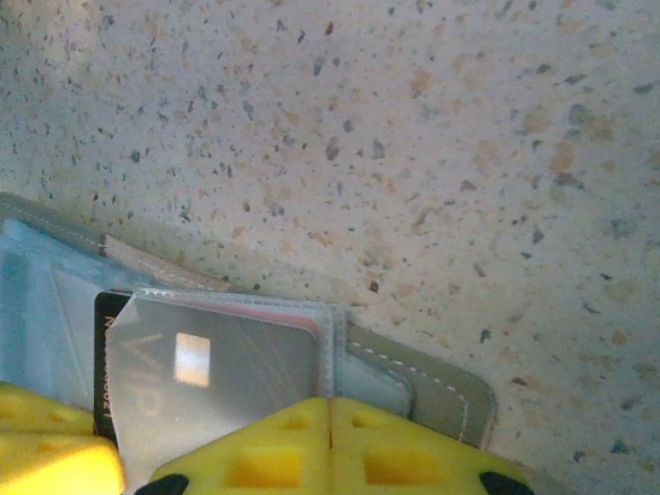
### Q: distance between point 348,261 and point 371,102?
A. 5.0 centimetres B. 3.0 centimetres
B

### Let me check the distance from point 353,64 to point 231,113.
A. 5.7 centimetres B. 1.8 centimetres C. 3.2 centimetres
C

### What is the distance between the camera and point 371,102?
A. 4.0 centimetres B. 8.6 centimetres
B

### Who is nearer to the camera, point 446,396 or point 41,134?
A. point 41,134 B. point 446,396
B

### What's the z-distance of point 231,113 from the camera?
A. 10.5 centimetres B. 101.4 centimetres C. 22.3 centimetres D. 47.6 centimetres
A

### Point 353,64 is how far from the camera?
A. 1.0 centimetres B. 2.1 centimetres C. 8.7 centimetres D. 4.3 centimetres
C

